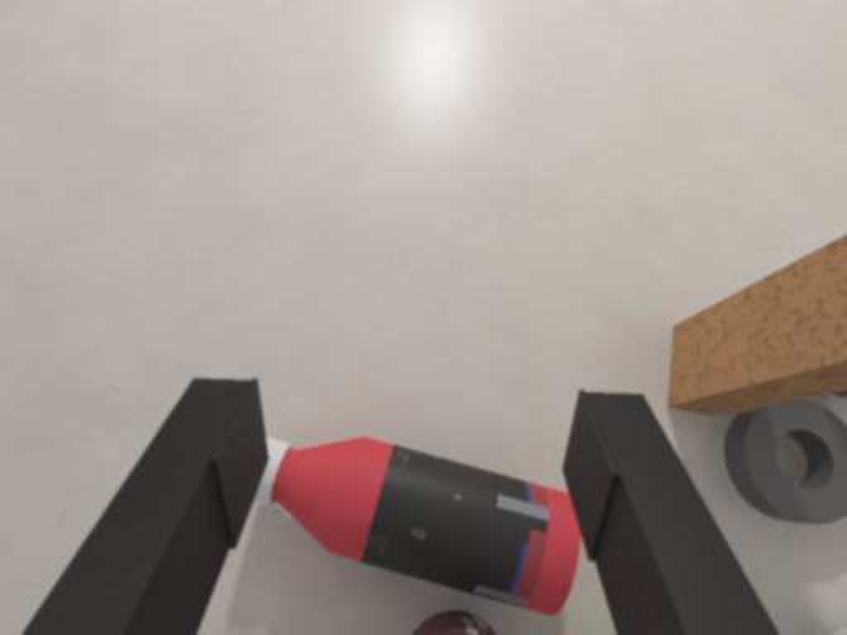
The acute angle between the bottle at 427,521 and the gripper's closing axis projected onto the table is 13°.
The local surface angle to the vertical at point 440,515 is 84°.
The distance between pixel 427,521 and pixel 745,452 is 182 millimetres.
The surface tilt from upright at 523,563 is 75°.
